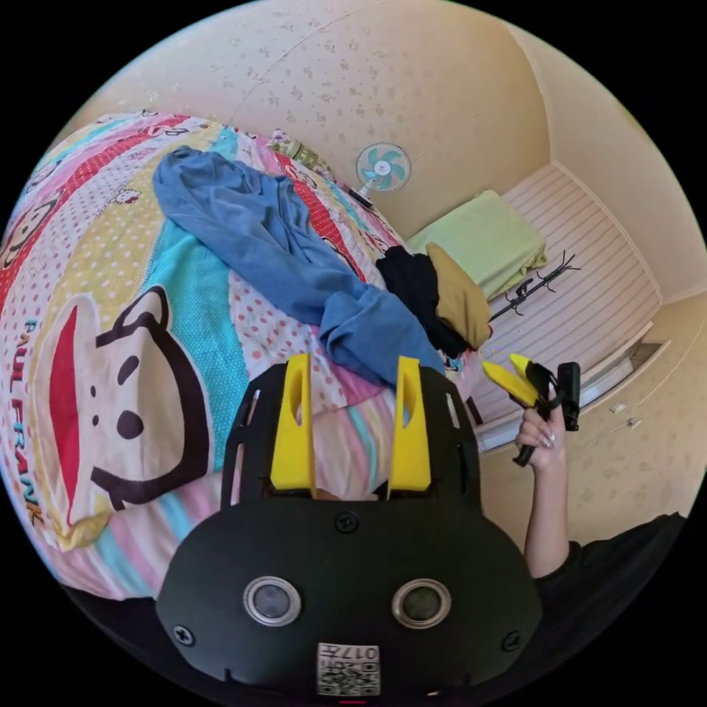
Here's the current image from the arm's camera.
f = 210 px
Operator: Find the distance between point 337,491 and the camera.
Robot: 0.204 m
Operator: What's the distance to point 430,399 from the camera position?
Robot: 0.091 m
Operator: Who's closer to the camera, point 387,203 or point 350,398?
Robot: point 350,398
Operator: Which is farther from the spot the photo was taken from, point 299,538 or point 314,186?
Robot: point 314,186
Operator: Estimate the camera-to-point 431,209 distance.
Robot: 1.694 m
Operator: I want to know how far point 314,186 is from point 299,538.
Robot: 1.177 m
